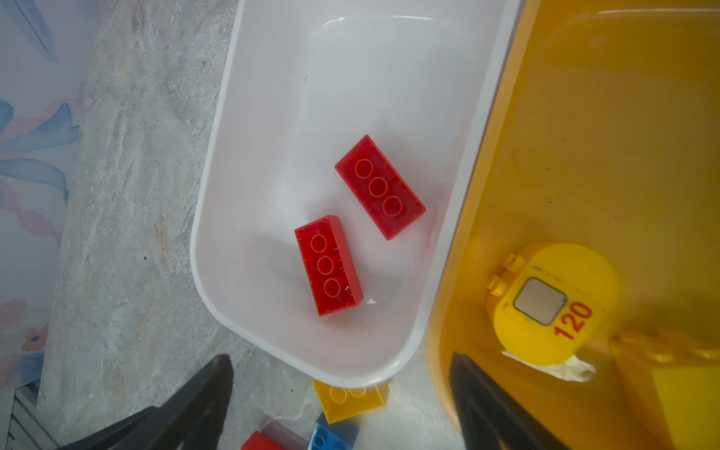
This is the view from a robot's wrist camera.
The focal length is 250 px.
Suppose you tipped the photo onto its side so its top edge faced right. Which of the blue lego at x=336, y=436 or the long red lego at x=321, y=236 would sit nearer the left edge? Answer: the blue lego
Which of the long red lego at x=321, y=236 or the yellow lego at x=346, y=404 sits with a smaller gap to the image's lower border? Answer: the yellow lego
